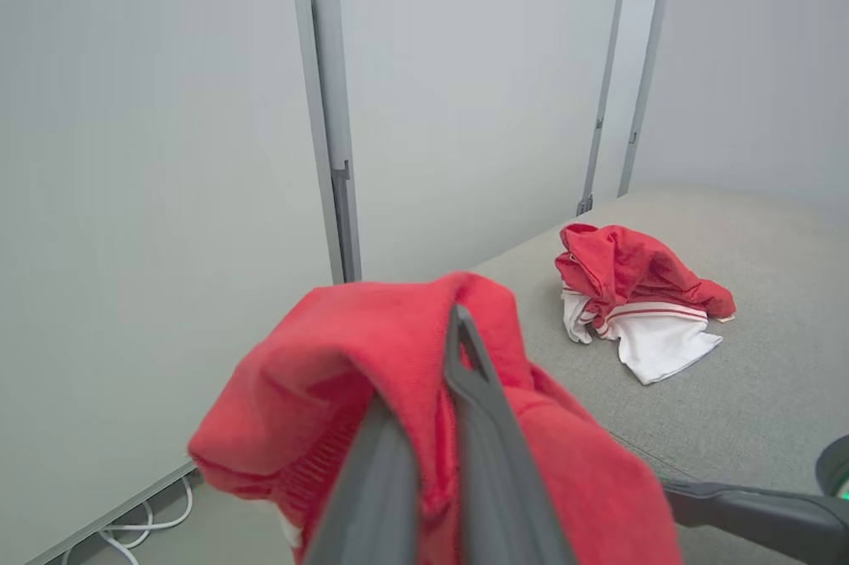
The breadth of the clothing at column 636, row 293 is about 12 centimeters.
Of the grey seat and the clothing at column 636, row 293, the lower depth value goes to the grey seat.
The 3D distance between the grey seat at column 737, row 421 and the clothing at column 636, row 293 comes to 17 centimeters.
The longest side of the clothing at column 636, row 293 is approximately 20 centimeters.
